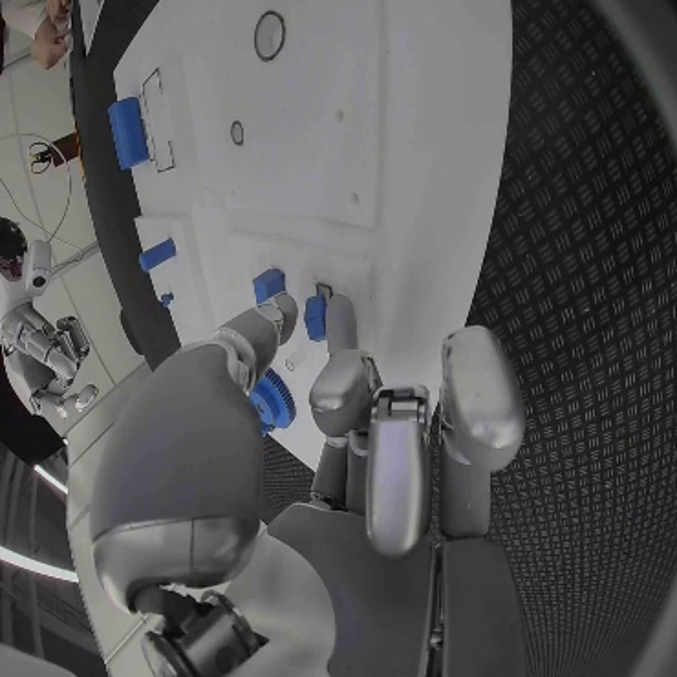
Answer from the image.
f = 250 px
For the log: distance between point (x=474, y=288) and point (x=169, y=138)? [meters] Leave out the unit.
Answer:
0.215
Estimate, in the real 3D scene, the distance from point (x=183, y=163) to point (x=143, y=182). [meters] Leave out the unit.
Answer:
0.140
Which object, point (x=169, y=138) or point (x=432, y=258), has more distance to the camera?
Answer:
point (x=169, y=138)
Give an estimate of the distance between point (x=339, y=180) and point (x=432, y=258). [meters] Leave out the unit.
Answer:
0.051
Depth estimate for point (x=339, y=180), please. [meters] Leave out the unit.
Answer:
0.106
